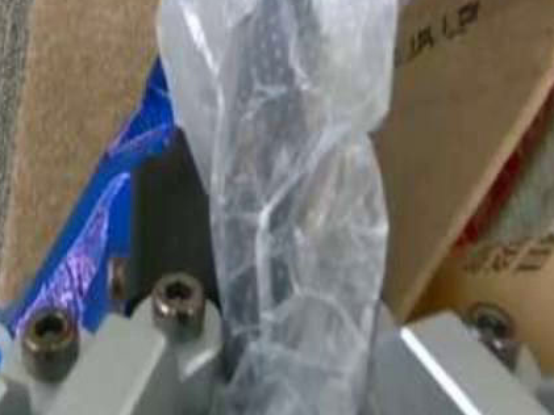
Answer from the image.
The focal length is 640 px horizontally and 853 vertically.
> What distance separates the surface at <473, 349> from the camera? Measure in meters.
Estimated at 0.095 m.
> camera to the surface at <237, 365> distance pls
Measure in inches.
Maybe 4.1 in.
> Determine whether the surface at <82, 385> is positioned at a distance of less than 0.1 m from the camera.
yes
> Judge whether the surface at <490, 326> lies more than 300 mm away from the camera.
no
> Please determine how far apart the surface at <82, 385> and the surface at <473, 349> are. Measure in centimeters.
approx 5.3 cm
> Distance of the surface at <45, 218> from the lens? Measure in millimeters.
Maybe 398 mm.
